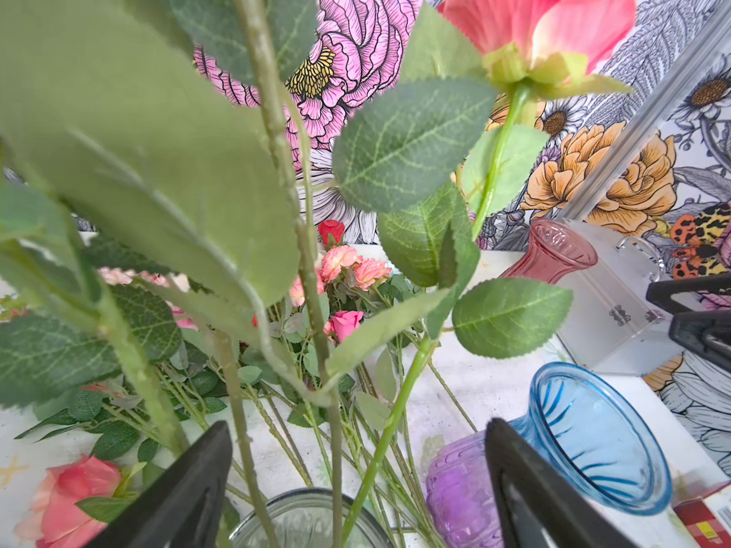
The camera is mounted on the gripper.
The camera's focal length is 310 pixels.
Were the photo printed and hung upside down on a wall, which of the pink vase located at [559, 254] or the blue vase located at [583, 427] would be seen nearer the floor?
the pink vase
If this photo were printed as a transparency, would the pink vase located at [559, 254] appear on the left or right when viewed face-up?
right
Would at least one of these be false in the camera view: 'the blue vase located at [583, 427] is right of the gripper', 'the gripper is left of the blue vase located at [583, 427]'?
no
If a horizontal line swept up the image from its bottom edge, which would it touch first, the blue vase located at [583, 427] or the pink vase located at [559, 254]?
the blue vase
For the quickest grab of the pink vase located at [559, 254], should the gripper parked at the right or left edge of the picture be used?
right
